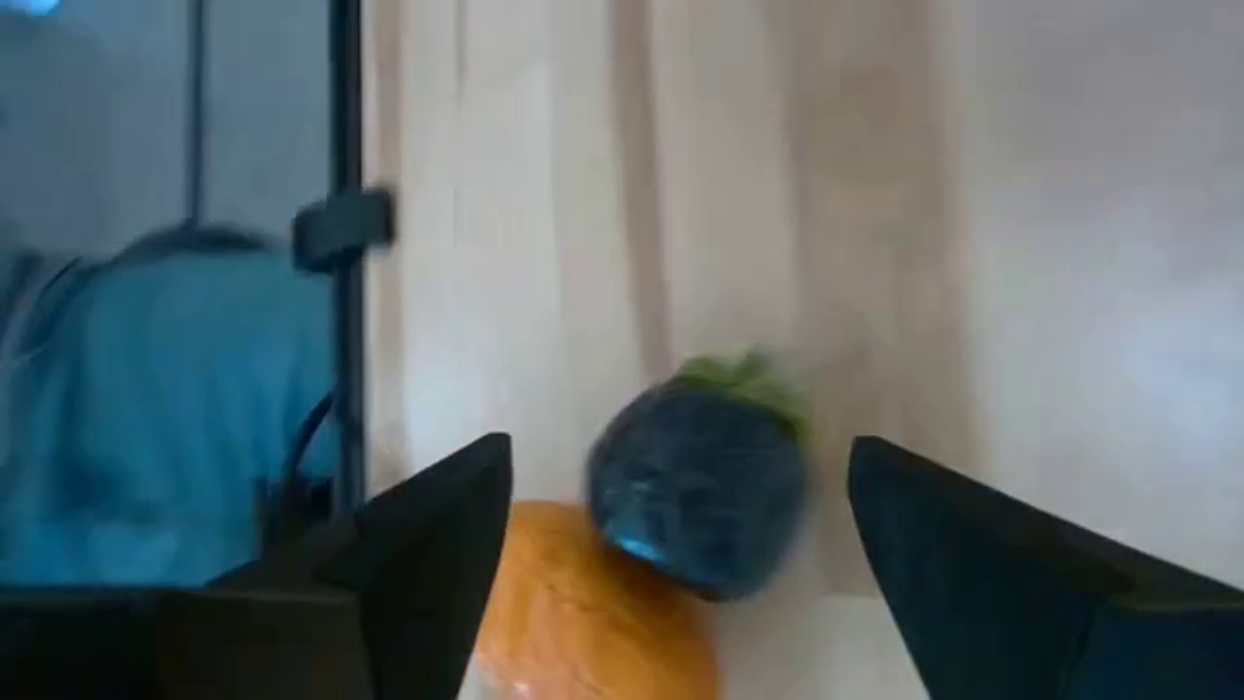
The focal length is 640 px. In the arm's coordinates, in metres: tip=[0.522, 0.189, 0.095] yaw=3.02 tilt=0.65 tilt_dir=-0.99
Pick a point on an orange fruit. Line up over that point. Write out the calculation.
Orange fruit: at (582, 623)
Where the gripper would land: (753, 453)
Gap right in the image ≈ -0.044 m
Gap up in the image ≈ -0.045 m
Image right, in the arm's axes = (cos(yaw), sin(yaw)) = (cos(3.02), sin(3.02)) = (-0.993, 0.121)
Image up, in the arm's axes = (-sin(yaw), cos(yaw)) = (-0.121, -0.993)
Move = gap right × image right + gap up × image up = -0.044 × (-0.993, 0.121) + (-0.045) × (-0.121, -0.993) = (0.049, 0.039) m
Target = tip + move = (0.522, 0.189) + (0.049, 0.039) = (0.571, 0.228) m
Length of the move = √(0.049² + 0.039²) = 0.063 m
Lined up to begin with (within 0.02 m)? 0.063 ≥ 0.02, so no
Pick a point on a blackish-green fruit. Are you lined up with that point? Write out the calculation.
Blackish-green fruit: at (694, 485)
Where the gripper would land: (753, 453)
Gap right in the image ≈ -0.011 m
Gap up in the image ≈ -0.007 m
Image right, in the arm's axes = (cos(yaw), sin(yaw)) = (cos(3.02), sin(3.02)) = (-0.993, 0.121)
Image up, in the arm's axes = (-sin(yaw), cos(yaw)) = (-0.121, -0.993)
Move = gap right × image right + gap up × image up = -0.011 × (-0.993, 0.121) + (-0.007) × (-0.121, -0.993) = (0.012, 0.006) m
Target = tip + move = (0.522, 0.189) + (0.012, 0.006) = (0.534, 0.195) m
Length of the move = √(0.012² + 0.006²) = 0.013 m
Lined up (within 0.02 m)? 0.013 < 0.02, so yes
